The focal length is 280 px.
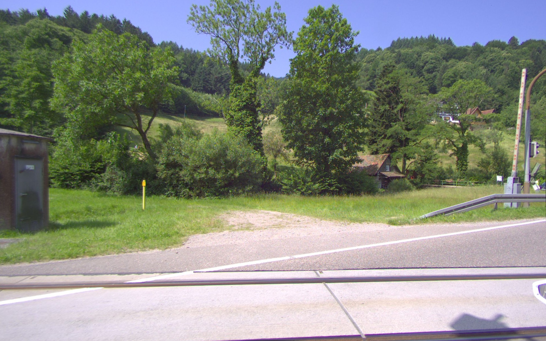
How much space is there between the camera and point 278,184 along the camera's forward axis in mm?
30149

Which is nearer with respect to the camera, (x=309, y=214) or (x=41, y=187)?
(x=41, y=187)

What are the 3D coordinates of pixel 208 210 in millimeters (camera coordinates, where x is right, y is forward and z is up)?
(-2692, 11320, -1469)

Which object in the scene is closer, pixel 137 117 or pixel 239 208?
pixel 239 208

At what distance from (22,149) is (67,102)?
14.7m

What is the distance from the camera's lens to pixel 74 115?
18139 mm

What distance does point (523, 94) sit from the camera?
12045 mm

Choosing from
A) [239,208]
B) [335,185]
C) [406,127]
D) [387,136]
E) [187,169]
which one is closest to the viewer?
[239,208]

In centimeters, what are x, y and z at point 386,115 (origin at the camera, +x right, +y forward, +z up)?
(2170, 5468, 1067)

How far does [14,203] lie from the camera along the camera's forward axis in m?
6.86

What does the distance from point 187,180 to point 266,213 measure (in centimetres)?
1147

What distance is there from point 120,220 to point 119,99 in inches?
595

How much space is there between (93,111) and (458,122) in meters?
63.4

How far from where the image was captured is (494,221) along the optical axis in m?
8.28

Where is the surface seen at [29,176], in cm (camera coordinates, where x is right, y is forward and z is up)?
(-633, 721, -9)

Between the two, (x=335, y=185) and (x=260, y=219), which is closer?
(x=260, y=219)

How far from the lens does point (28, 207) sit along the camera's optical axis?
23.5ft

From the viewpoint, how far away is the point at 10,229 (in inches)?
263

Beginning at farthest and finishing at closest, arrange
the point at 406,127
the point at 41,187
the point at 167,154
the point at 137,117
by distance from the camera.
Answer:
the point at 406,127, the point at 137,117, the point at 167,154, the point at 41,187

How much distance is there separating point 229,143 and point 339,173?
46.1 feet

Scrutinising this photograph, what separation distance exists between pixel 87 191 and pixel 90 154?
294 centimetres

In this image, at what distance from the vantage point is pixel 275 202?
17.1 meters

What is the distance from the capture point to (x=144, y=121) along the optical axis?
23426 mm
